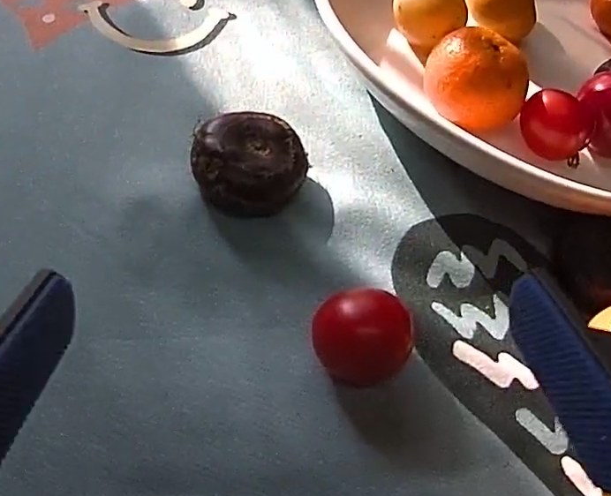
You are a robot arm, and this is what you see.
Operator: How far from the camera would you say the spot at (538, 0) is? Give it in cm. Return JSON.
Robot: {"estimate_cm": 30.7}
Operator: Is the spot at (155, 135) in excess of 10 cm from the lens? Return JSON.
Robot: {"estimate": true}
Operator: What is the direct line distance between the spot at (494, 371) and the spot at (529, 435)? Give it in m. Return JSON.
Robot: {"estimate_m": 0.027}
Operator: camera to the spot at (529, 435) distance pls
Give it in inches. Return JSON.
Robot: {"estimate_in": 6.6}
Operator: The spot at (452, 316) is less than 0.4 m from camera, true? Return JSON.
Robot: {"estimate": true}
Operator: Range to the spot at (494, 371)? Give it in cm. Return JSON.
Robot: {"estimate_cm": 17.8}
